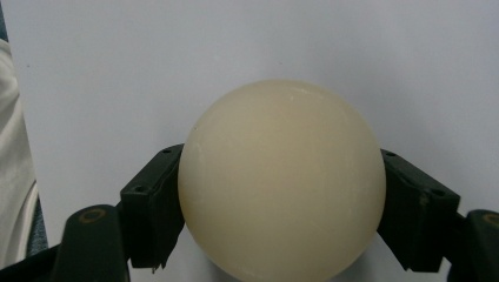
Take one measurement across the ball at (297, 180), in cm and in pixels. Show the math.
Physical size: about 5.5 cm
Opposite edges: (179, 180), (384, 180)
Apparent size = 384 - 179 = 205 px
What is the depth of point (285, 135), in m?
0.07
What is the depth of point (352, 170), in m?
0.06
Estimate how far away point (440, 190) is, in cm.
6.3
